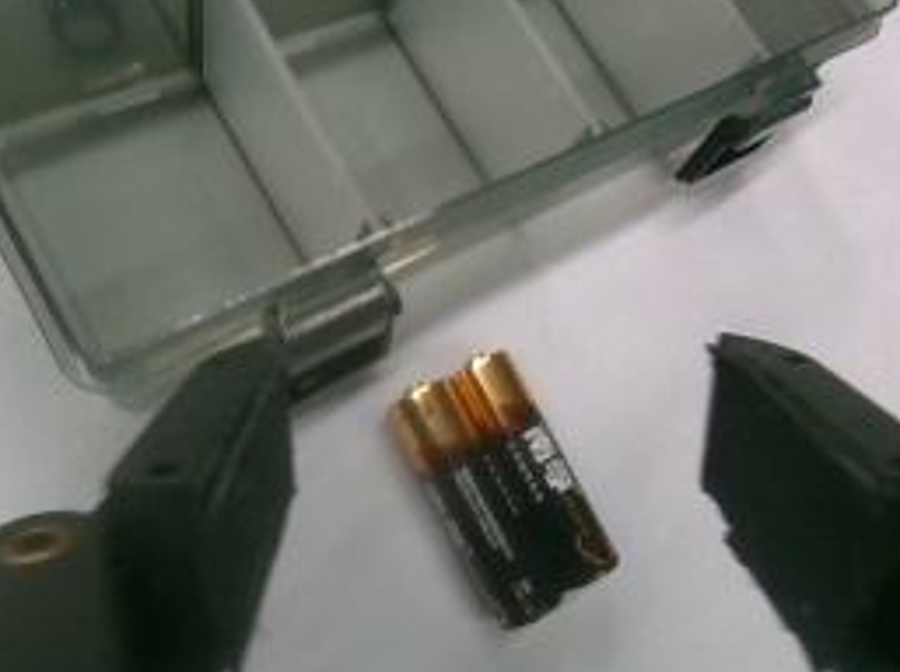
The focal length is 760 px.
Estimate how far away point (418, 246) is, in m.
0.133
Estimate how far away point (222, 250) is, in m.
0.158
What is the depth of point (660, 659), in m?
0.161
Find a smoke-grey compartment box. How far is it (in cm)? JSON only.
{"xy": [260, 106], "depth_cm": 14.1}
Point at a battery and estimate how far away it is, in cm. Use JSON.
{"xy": [516, 586], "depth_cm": 14.3}
